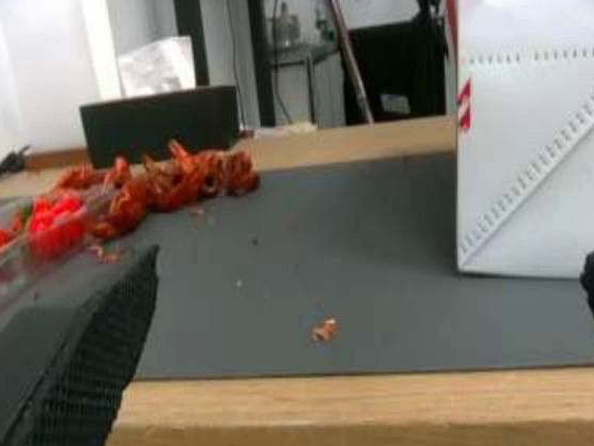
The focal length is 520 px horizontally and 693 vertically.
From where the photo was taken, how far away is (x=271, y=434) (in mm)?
216

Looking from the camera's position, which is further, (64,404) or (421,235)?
(421,235)

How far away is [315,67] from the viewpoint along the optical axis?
2060 millimetres

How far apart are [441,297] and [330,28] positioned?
2.611 metres

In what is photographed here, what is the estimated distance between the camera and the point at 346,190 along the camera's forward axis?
20.26 inches

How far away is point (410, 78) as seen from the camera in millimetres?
2558

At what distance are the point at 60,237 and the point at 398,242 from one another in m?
0.283

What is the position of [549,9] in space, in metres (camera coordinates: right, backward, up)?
(0.130, -0.257, 0.082)

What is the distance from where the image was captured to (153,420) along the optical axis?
0.769ft

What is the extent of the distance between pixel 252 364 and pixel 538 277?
0.544 feet

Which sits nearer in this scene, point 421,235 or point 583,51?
point 583,51

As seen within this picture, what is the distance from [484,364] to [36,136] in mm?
919

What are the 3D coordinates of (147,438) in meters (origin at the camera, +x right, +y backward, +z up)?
(-0.067, -0.232, -0.073)

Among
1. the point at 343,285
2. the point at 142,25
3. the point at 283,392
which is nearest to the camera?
the point at 283,392

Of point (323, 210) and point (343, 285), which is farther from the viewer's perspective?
point (323, 210)

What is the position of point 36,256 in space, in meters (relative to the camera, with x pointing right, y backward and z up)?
(-0.207, -0.421, -0.021)

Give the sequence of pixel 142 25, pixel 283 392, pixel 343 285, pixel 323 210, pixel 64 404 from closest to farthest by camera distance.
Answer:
pixel 64 404, pixel 283 392, pixel 343 285, pixel 323 210, pixel 142 25

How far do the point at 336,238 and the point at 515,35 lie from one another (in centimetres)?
17.7

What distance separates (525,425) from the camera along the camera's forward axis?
0.189 m

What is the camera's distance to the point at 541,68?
26.4 centimetres

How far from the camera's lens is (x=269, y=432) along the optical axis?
0.216 meters

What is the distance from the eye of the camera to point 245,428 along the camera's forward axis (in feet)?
0.718

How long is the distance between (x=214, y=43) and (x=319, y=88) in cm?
104.0
